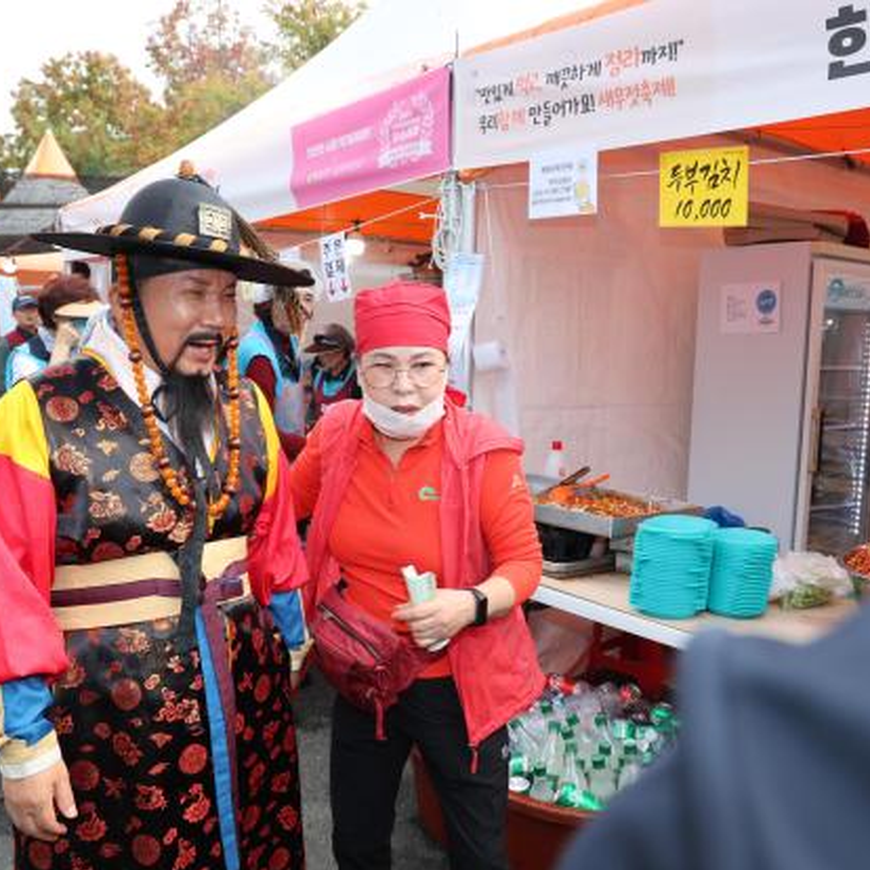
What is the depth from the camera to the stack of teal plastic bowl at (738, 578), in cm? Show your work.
Edges: (742, 527), (742, 618)
True span parallel to the image plane ~ 29.6 cm
Span in the image = 618 - 527 = 91 px
Focal length ~ 850 px
Distance = focal length * true span / span in the image = 850 * 29.6 / 91 = 276.5 cm
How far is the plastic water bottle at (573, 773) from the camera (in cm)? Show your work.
Edges: (574, 750), (573, 793)
True span parallel to the image plane ~ 14.7 cm
Span in the image = sqrt((574 - 573)**2 + (793 - 750)**2) = 43 px
Distance = focal length * true span / span in the image = 850 * 14.7 / 43 = 290.6 cm
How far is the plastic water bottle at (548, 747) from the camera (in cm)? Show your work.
Edges: (553, 722), (550, 773)
True span parallel to the image plane ~ 18.2 cm
Span in the image = sqrt((553 - 550)**2 + (773 - 722)**2) = 51 px
Distance = focal length * true span / span in the image = 850 * 18.2 / 51 = 303.3 cm
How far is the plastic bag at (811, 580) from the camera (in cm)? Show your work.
Edges: (770, 589), (854, 588)
True span parallel to the image plane ~ 29.4 cm
Span in the image = sqrt((854 - 770)**2 + (589 - 588)**2) = 84 px
Distance = focal length * true span / span in the image = 850 * 29.4 / 84 = 297.5 cm
